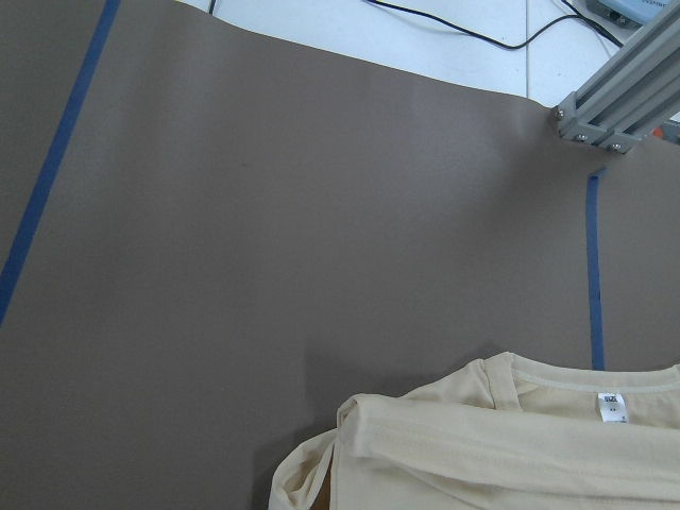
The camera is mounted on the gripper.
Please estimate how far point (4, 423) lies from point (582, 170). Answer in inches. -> 17.4 in
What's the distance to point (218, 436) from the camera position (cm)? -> 29.0 cm
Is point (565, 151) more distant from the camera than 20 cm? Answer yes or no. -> yes
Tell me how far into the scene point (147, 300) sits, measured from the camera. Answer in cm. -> 30.6 cm
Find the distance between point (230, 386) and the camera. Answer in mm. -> 300 mm
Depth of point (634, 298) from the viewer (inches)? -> 15.1 in
